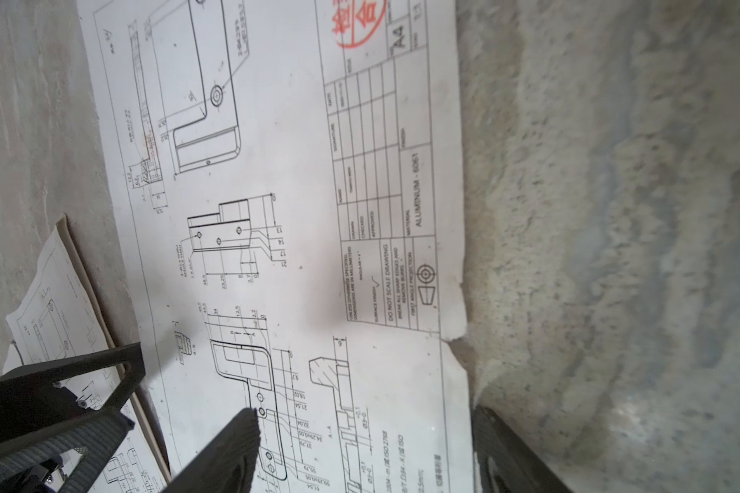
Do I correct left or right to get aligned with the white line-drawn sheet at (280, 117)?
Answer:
From what I can see, left.
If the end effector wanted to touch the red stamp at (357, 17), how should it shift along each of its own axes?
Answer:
Using the gripper's own axes, the move from the fingertips to the red stamp at (357, 17) is 0.1 cm to the left, 11.5 cm up and 6.0 cm forward.
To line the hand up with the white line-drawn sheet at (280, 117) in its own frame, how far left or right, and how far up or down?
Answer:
You'd move 3.4 cm to the left and 8.6 cm up.
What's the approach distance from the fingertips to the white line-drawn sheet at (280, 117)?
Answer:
It's 7.0 cm.
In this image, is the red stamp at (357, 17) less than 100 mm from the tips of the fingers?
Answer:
No
